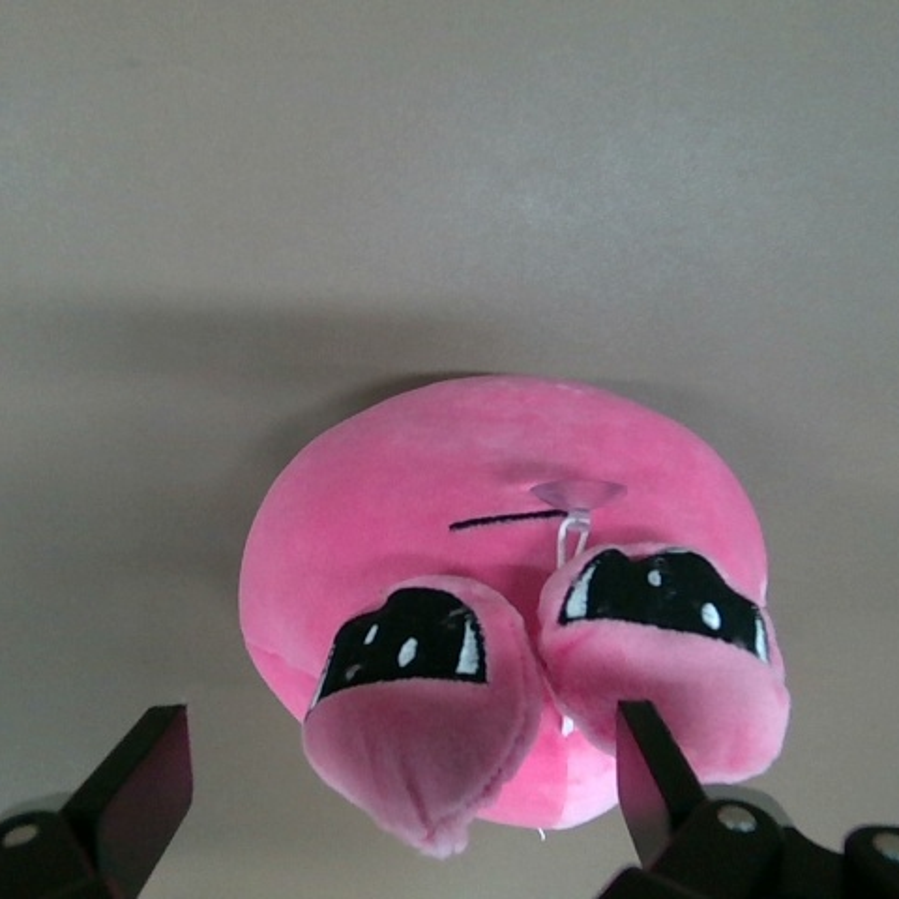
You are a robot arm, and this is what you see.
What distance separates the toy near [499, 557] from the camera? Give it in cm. 20.3 centimeters.
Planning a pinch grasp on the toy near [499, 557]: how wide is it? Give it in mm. 176 millimeters.
